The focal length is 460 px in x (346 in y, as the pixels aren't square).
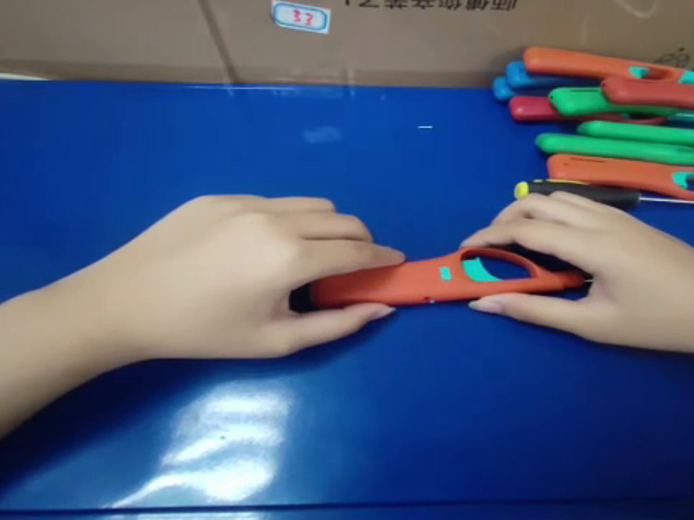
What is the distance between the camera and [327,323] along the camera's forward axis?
226 millimetres

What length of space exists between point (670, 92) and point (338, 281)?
310mm

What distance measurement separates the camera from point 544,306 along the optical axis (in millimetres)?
234

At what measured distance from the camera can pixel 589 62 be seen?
0.32 meters

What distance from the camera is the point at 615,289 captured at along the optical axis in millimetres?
208

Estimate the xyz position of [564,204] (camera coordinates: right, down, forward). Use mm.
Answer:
(121, -40, 240)

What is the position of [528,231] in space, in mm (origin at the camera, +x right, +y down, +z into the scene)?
(95, -20, 231)

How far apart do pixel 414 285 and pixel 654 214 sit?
0.18m

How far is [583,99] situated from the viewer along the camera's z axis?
0.31 meters

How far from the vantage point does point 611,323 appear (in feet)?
0.71

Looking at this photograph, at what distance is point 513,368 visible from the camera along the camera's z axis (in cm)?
24.8

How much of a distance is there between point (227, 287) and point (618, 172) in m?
0.28

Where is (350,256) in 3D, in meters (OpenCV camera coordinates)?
(0.003, -0.003, 0.215)

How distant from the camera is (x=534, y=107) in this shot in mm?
338

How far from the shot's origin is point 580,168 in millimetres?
297
